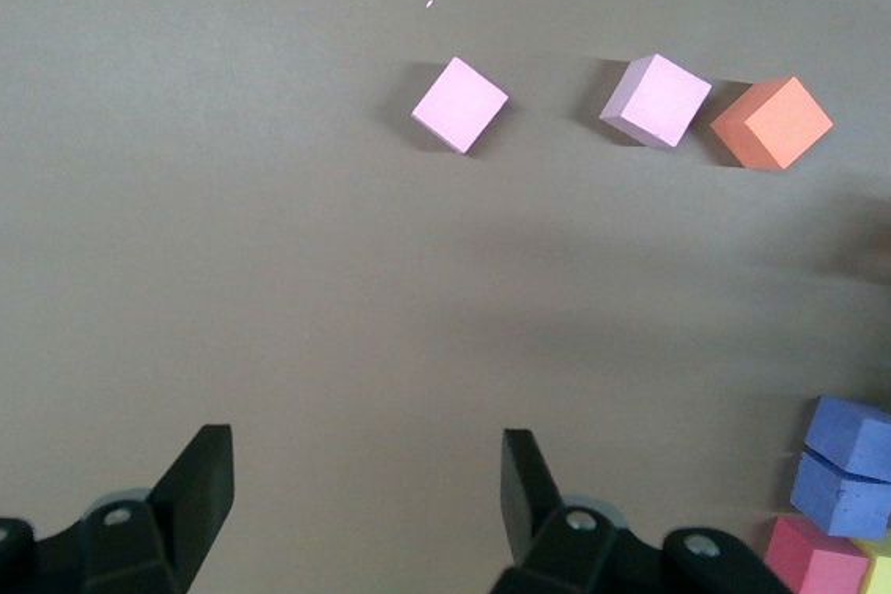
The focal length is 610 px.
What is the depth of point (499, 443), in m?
0.656
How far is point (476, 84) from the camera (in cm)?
53.9
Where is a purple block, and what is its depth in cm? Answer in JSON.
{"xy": [657, 100], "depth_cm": 54.6}
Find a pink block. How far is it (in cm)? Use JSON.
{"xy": [460, 104], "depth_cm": 54.1}
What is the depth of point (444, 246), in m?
0.622
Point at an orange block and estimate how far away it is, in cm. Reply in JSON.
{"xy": [775, 120], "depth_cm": 55.0}
